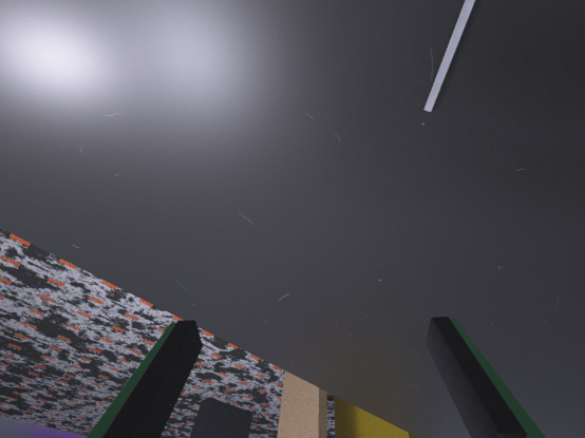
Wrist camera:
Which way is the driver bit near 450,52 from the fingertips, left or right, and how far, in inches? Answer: 3.6 to the right
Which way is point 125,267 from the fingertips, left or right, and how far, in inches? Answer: 9.0 to the left
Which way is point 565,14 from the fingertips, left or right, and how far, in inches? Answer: 6.3 to the right
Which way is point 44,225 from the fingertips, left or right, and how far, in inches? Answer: 11.3 to the left
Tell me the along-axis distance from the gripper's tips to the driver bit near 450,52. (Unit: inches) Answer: 5.5
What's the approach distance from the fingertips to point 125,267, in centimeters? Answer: 20.2
